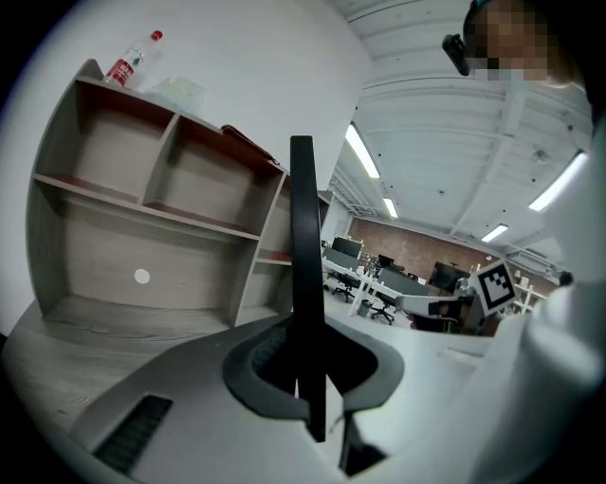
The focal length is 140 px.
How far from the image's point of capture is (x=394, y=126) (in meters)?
1.462

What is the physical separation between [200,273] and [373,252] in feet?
18.239

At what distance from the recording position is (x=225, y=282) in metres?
0.500

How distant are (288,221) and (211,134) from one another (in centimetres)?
43.4

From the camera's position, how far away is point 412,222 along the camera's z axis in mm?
4231

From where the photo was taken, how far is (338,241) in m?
2.984

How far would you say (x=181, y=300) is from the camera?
0.394 metres

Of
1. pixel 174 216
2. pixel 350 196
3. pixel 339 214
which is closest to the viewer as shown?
pixel 174 216

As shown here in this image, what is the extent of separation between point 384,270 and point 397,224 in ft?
11.057

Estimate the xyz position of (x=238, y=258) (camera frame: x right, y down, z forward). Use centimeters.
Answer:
(-23.1, 5.8, 48.5)

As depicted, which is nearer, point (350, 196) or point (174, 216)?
point (174, 216)

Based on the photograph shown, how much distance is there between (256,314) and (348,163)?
10.870ft

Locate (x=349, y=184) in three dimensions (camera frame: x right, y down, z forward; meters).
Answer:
(1.254, -1.569, 3.611)

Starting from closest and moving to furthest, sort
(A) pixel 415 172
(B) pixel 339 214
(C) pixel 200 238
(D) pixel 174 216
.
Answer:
(D) pixel 174 216 < (C) pixel 200 238 < (A) pixel 415 172 < (B) pixel 339 214

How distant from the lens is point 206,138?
0.936 ft

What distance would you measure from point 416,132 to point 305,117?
2.007m

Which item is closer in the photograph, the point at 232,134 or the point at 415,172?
the point at 232,134

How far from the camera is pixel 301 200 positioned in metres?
0.087

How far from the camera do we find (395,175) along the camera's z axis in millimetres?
2554

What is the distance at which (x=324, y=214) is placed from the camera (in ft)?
1.945

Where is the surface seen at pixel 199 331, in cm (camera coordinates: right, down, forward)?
(-32.8, 28.3, 35.3)

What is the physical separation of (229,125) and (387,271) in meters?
2.620
